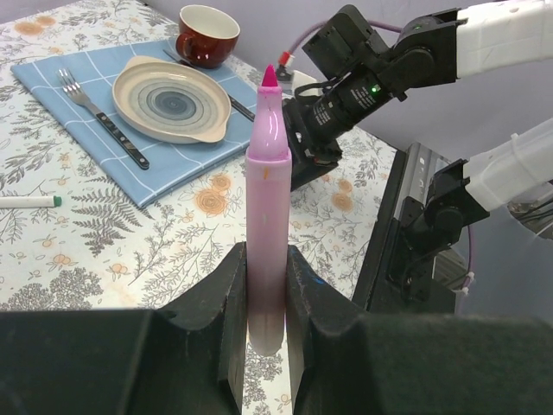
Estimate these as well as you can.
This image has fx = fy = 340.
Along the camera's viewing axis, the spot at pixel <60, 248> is 37.2 cm out.
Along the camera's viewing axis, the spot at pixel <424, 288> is 50.0 cm out.
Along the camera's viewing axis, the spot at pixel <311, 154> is 43.8 cm out.
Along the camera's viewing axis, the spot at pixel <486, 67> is 33.6 cm out.
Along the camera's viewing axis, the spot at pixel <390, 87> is 37.2 cm out.
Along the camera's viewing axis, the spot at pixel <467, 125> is 68.2 cm out.
